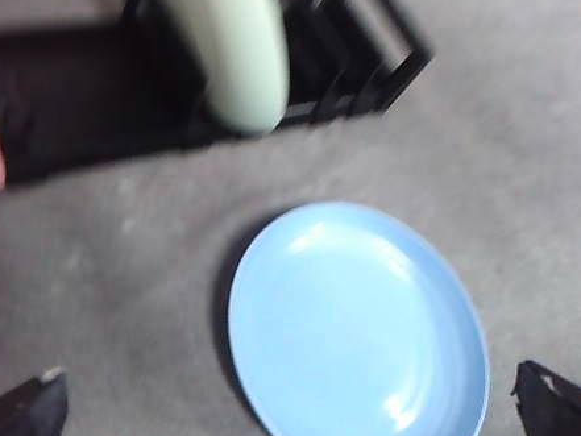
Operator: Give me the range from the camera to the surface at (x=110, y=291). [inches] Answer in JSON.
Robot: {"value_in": 14.5}
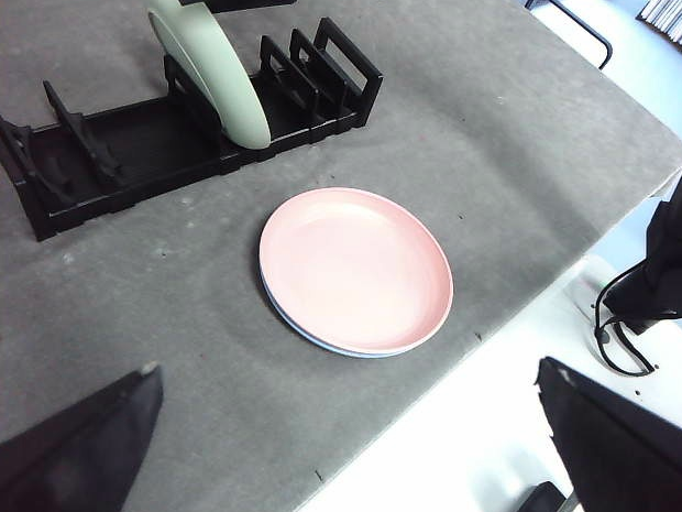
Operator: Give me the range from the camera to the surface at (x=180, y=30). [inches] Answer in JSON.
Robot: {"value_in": 16.2}
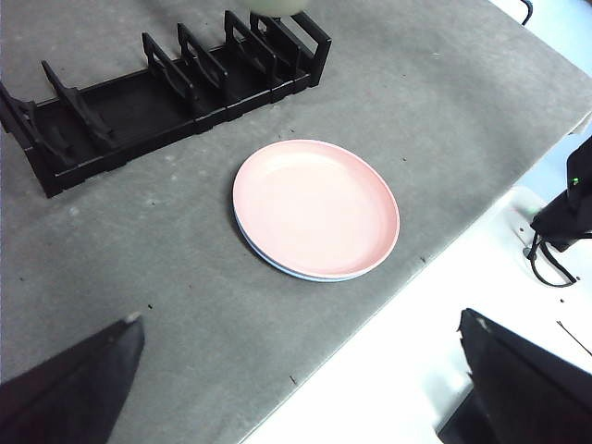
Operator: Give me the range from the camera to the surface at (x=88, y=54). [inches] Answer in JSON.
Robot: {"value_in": 22.7}
